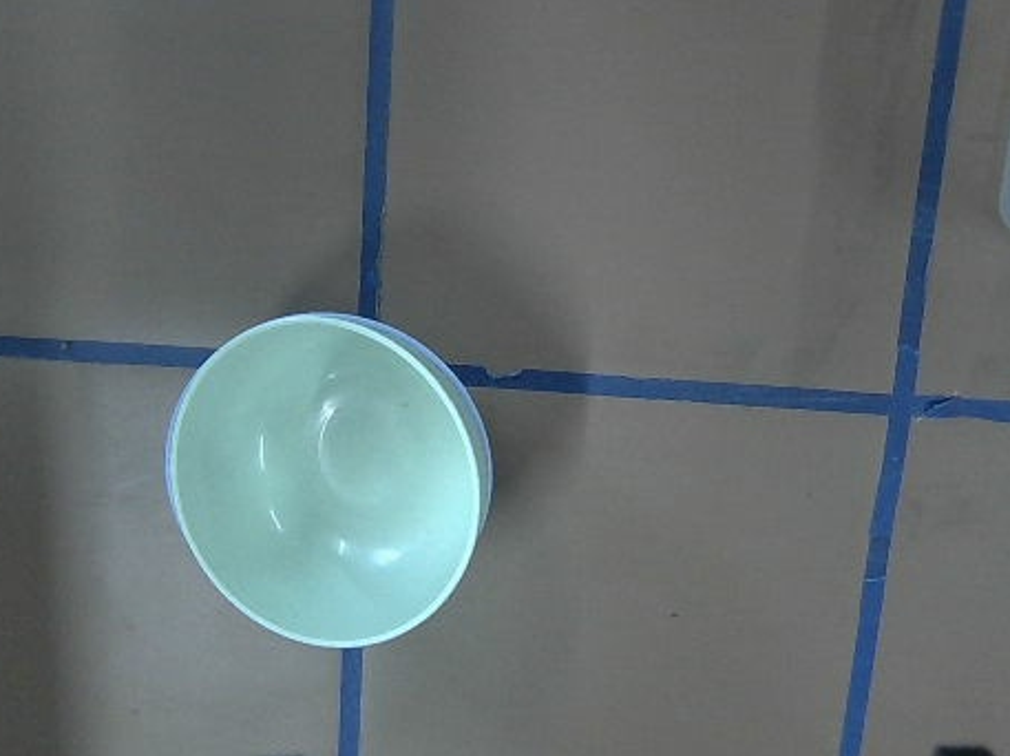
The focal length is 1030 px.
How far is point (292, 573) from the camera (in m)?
0.45
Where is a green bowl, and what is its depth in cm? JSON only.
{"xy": [328, 465], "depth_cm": 47.5}
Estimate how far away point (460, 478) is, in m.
0.46
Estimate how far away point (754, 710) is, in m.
0.50
